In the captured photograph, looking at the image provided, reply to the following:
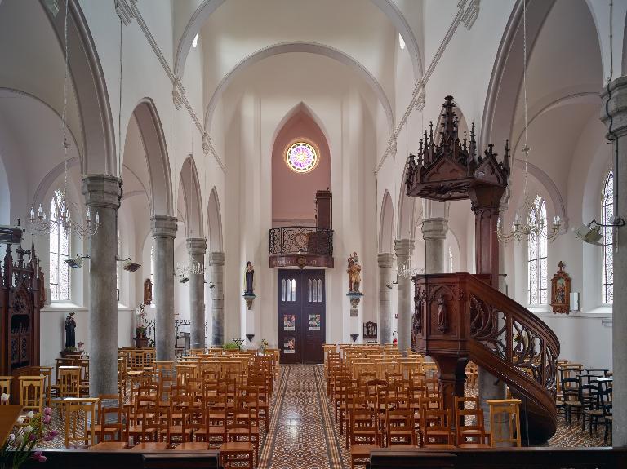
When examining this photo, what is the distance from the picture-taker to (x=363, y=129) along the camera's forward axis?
26812 millimetres

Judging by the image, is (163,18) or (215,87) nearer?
(163,18)

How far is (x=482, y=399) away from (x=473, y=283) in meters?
2.92

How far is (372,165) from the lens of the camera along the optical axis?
2694 cm

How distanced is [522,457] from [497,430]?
17.1 feet

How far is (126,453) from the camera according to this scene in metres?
4.86

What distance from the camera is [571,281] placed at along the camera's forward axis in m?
17.2

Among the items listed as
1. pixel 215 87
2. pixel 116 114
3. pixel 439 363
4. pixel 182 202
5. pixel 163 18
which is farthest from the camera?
pixel 182 202

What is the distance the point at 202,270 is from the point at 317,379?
548cm

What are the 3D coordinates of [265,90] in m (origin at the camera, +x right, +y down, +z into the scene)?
(-2.11, -6.36, 26.84)

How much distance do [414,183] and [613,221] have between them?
4750 mm

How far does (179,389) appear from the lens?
32.4ft

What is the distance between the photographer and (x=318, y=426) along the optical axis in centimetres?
1202

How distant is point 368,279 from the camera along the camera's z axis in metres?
26.5

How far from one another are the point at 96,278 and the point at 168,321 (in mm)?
4874

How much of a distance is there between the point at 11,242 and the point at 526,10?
1275cm

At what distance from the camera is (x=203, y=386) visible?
10453 mm

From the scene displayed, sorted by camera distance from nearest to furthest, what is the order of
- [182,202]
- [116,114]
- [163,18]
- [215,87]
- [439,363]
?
1. [439,363]
2. [116,114]
3. [163,18]
4. [215,87]
5. [182,202]

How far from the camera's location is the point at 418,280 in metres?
9.64

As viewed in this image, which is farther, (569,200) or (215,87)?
(215,87)

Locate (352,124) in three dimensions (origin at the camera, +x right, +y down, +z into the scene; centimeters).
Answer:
(172, -489, 2691)

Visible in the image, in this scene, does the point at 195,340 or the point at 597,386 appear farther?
the point at 195,340

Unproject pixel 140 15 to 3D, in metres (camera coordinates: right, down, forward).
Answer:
(-3.82, -4.84, 13.42)
